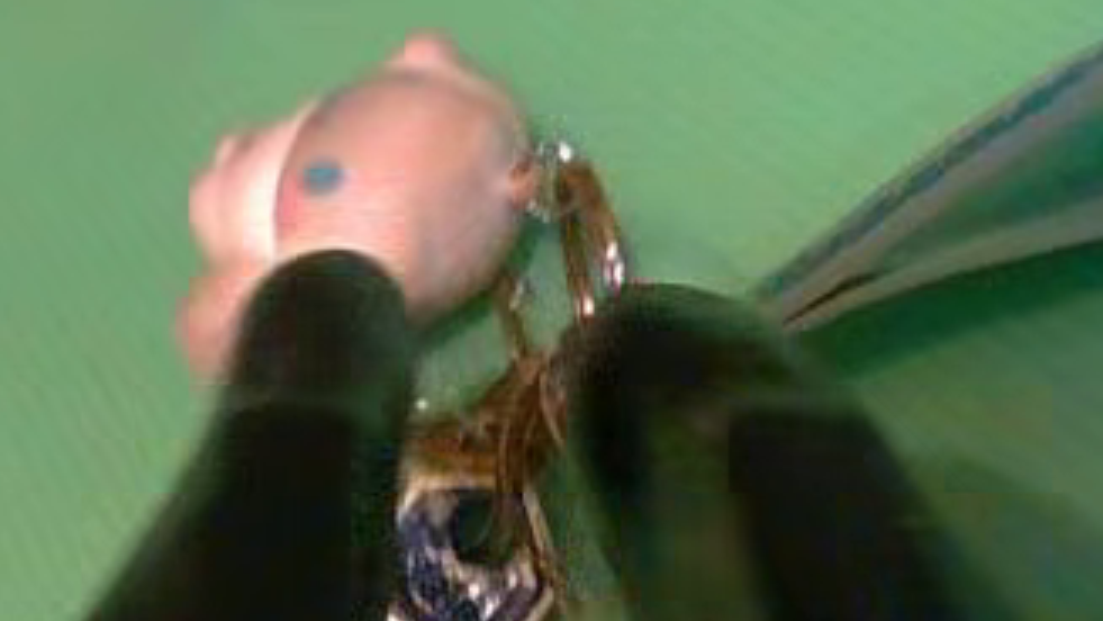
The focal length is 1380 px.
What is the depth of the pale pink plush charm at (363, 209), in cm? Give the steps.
Physical span ≈ 4.2 cm
Endpoints: (183, 306), (525, 123)
Apparent span = √((525 − 183)² + (306 − 123)²) = 388 px
Distance = focal length × physical span / apparent span = 1380 × 4.2 / 388 = 14.9 cm
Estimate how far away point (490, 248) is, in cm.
14.0
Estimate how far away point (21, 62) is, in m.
0.22
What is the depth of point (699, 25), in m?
0.16
